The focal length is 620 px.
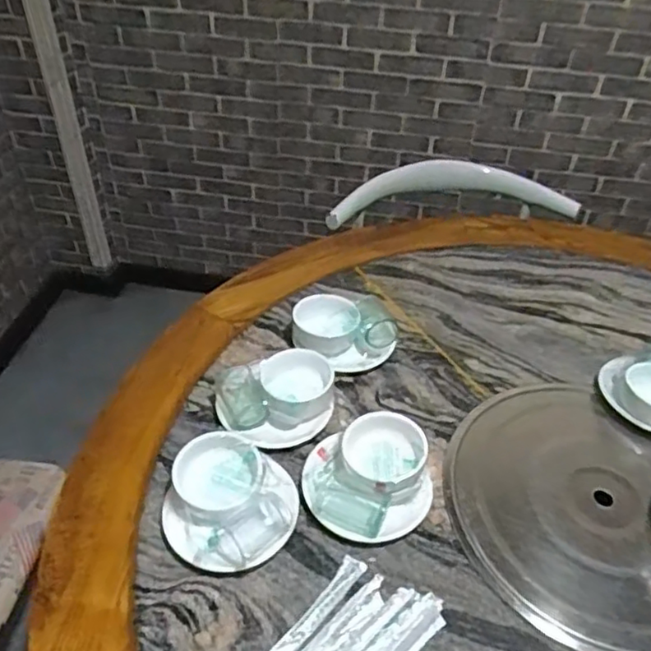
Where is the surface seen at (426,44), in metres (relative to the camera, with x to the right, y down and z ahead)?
(0.241, -0.671, 1.484)

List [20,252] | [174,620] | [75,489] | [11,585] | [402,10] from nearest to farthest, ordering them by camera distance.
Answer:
[174,620]
[75,489]
[11,585]
[402,10]
[20,252]

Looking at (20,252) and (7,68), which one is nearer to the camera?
(7,68)

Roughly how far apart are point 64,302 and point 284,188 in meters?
0.818

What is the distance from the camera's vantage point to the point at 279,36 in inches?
61.21

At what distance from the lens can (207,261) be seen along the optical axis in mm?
2040

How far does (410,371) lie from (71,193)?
4.541ft

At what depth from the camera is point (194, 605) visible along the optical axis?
0.643 m

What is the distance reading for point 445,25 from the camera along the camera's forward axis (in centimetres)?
146.9

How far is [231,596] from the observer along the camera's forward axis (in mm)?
651

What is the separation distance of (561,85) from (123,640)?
4.887 feet

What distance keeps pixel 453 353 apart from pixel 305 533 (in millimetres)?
368

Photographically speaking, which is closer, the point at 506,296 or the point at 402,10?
the point at 506,296

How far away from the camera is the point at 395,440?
2.423ft

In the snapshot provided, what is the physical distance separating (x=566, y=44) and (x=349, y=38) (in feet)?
1.687

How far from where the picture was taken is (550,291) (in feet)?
3.443

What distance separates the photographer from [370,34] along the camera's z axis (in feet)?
4.967

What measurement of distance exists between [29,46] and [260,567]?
4.851 ft

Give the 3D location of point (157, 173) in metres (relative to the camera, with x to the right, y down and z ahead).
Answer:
(-0.498, -0.452, 1.838)

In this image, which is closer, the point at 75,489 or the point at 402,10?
the point at 75,489

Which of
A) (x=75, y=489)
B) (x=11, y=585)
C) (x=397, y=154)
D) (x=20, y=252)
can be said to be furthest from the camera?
(x=20, y=252)

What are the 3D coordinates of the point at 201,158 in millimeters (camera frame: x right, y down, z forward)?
(-353, -478, 1773)

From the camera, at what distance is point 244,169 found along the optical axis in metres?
1.800
